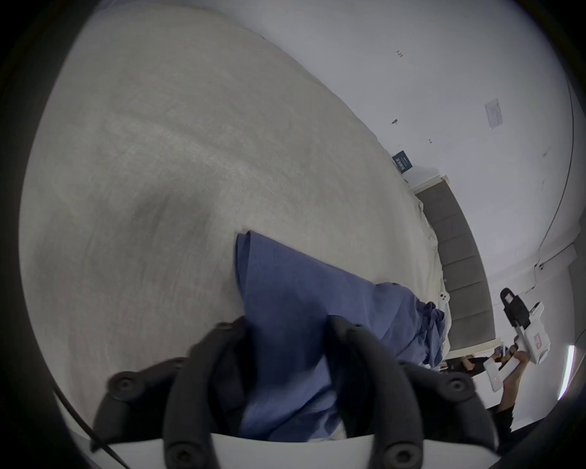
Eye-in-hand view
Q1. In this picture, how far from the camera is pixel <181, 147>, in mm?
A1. Depth: 108 millimeters.

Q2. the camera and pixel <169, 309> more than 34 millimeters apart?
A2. Yep

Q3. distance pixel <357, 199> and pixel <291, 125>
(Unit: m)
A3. It's about 0.153 meters.

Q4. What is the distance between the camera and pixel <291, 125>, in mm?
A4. Depth: 227 millimeters.

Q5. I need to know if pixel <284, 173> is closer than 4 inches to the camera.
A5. Nope

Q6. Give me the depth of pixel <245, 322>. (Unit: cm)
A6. About 9.7 centimeters from the camera.

